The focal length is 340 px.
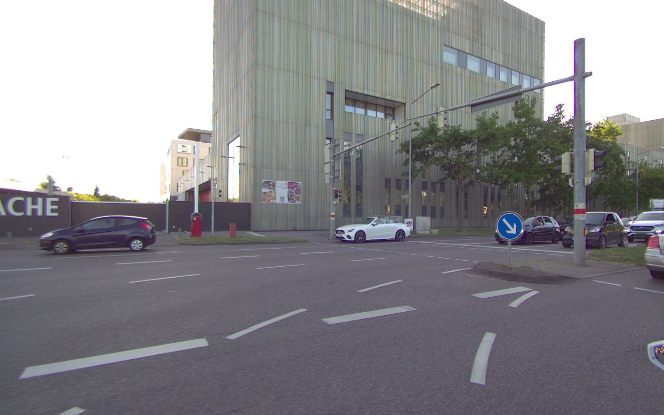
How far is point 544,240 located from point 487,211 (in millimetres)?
24017

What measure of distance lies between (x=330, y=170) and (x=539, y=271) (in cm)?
1541

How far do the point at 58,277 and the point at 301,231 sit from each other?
18.7m

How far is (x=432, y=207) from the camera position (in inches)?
1430

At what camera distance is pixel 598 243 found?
1411cm

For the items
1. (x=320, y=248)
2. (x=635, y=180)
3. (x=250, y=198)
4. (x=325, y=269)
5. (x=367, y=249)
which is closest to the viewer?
(x=325, y=269)

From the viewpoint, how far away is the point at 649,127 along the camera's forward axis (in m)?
75.2

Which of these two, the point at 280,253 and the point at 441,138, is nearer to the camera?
the point at 280,253

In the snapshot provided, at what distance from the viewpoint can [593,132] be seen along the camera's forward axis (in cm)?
3715

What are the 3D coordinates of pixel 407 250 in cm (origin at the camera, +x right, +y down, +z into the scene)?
(281, 151, 1306)

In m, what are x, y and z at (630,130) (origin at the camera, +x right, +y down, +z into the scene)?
(67.92, -17.55, 78.05)

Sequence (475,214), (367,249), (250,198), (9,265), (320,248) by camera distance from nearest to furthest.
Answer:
1. (9,265)
2. (367,249)
3. (320,248)
4. (250,198)
5. (475,214)

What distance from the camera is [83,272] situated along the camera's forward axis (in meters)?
8.09

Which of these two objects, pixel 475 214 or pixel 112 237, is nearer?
pixel 112 237

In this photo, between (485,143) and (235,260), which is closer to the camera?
(235,260)

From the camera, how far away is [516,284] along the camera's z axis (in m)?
6.83

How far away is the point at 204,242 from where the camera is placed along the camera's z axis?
1744 cm

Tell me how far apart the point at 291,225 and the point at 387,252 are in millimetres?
16537

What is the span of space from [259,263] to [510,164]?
31.6 meters

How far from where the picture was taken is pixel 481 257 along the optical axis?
10702mm

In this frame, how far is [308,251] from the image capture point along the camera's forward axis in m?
13.0

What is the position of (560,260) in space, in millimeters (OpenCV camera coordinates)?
(6573, 1421, 9925)

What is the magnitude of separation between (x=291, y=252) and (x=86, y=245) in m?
8.10
